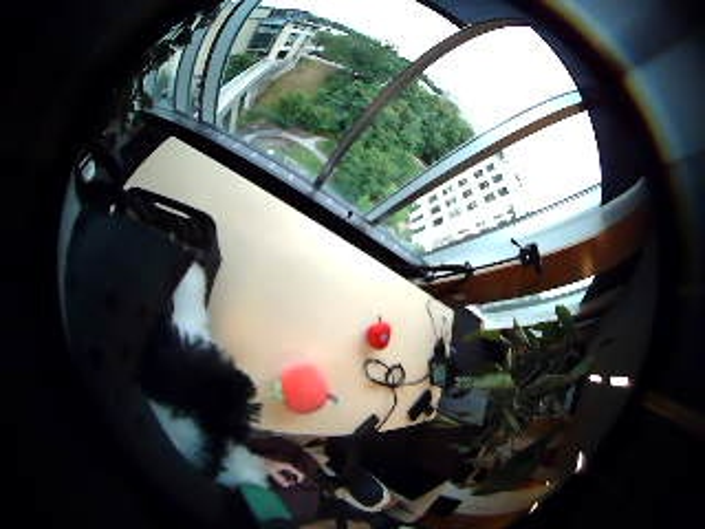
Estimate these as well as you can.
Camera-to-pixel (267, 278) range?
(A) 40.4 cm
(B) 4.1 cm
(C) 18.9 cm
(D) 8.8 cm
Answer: (A)
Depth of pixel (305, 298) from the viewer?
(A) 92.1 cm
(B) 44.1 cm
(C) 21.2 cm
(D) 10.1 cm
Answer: (B)
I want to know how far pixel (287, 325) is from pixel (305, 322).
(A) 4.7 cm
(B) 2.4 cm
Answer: (A)
